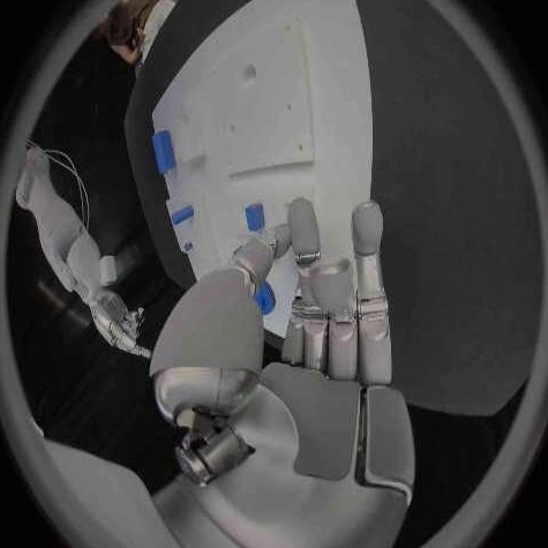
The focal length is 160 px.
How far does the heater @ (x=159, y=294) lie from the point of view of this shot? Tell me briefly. The camera can't see the heater from here.
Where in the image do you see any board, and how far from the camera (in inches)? (x=275, y=113), 4.4 inches
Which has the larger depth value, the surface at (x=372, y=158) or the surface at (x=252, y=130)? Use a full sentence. Comparing the surface at (x=372, y=158) with the surface at (x=252, y=130), the object at greater depth is the surface at (x=252, y=130).
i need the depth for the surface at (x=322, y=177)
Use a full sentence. From the lens, the surface at (x=322, y=177) is about 5.0 inches away.
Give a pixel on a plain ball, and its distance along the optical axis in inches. I can't spot any plain ball.
